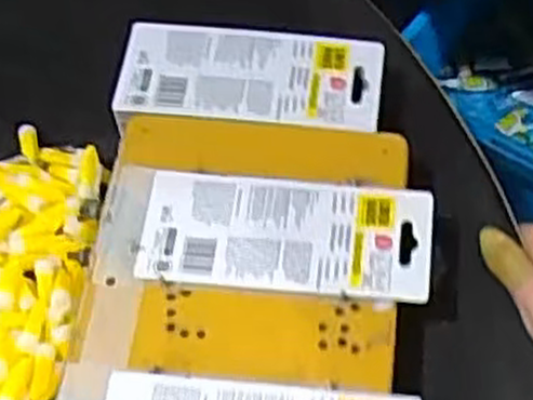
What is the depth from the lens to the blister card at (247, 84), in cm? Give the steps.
Edge pixels: (118, 72), (381, 83)
Physical span across the view ≈ 16.1 cm
Apparent span = √((381 - 118)² + (83 - 72)²) = 263 px
Focal length ≈ 870 px
Distance = focal length · physical span / apparent span = 870 · 16.1 / 263 = 53.3 cm
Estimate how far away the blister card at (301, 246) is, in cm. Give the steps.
Edge pixels: (142, 223), (432, 249)
Physical span across the view ≈ 16.1 cm
Apparent span = √((432 - 142)² + (249 - 223)²) = 291 px
Distance = focal length · physical span / apparent span = 870 · 16.1 / 291 = 48.1 cm
